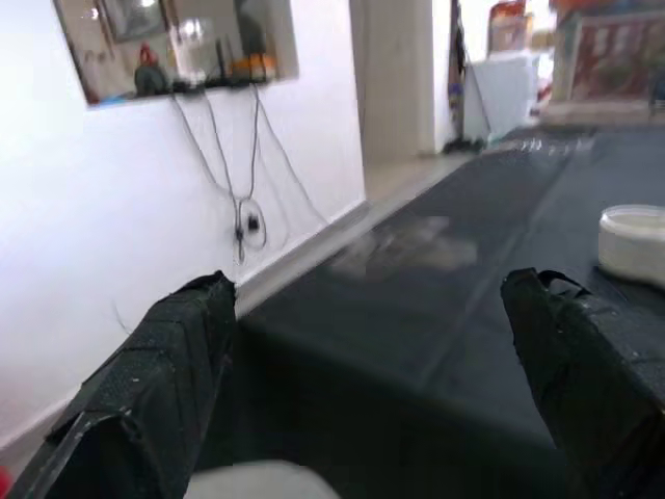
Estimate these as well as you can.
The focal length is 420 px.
Camera distance of pixel (600,351)? (Unit: millimetres) No need to be exact.

67 mm

Please report the distance between the lens and pixel (70,57). (Unit: millimetres) No need to be exact.

1075 mm

Tell me how much more distant pixel (640,80) is than pixel (458,271). (Unit: millimetres) No need to be exact.

640 mm

Pixel (194,341) and pixel (80,82): which one is nearer to the camera?

Pixel (194,341)

Please estimate how far pixel (600,351) lies from pixel (446,398). (Unit: millimetres) No need to be exact.

173 mm

Kindly provide the distance between pixel (640,80) and pixel (80,82). (Unit: millimetres) No need to be exact.

1396 mm

